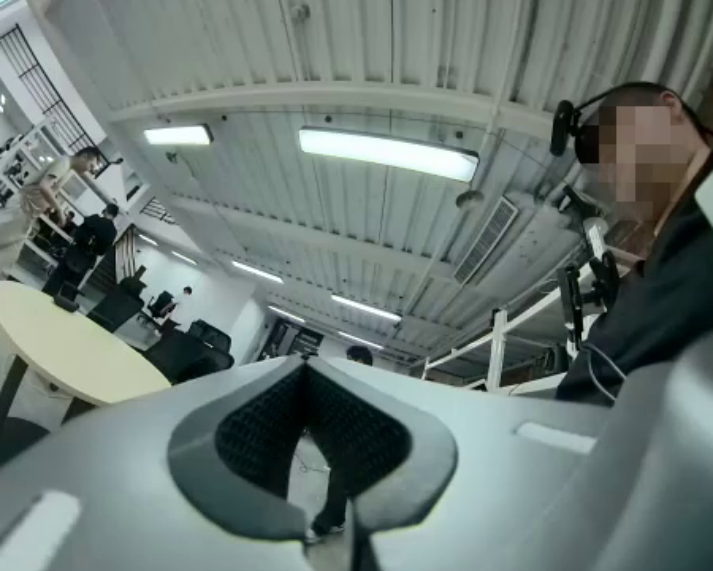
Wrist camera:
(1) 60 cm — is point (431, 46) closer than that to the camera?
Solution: no
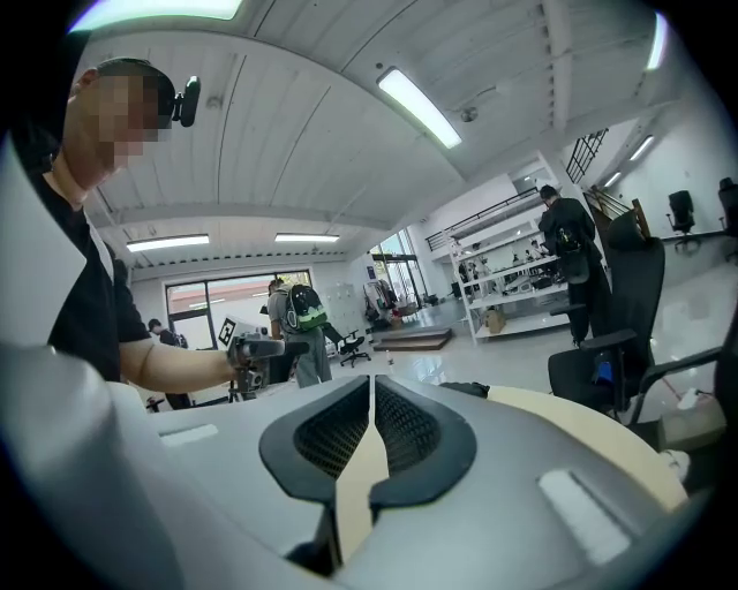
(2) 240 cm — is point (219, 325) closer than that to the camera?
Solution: no
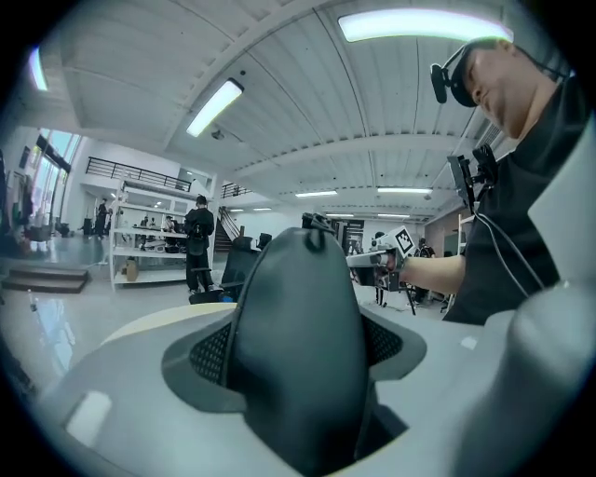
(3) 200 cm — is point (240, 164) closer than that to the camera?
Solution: no
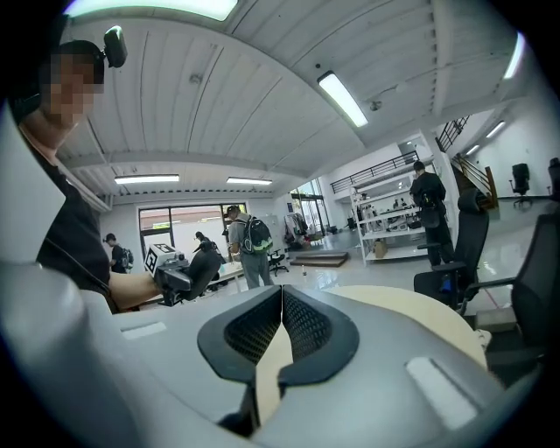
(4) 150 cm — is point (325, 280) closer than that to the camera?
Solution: no
